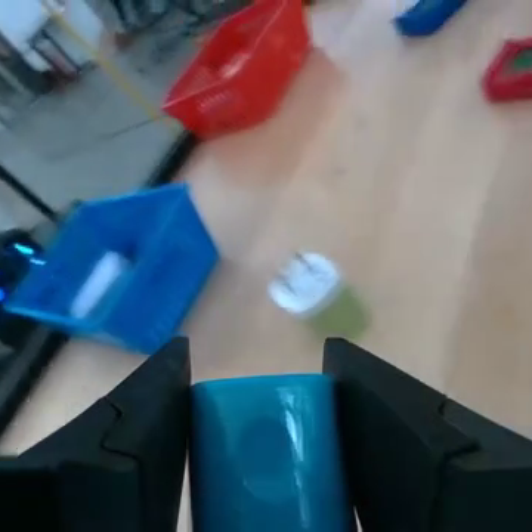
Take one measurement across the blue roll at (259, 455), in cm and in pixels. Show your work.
Physical size ≈ 2.6 cm
Edges: (190, 459), (341, 451)
Size in pixels = √((341 - 190)² + (459 - 451)²) = 151 px
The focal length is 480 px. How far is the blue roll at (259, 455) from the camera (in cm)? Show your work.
Distance from the camera = focal length × physical size / size in pixels = 480 × 2.6 / 151 = 8.3 cm
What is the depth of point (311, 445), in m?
0.080
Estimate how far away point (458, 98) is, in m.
0.288
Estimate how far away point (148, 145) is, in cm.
315.0
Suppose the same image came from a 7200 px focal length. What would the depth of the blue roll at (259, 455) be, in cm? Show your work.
Distance from the camera = focal length × physical size / size in pixels = 7200 × 2.6 / 151 = 124.0 cm
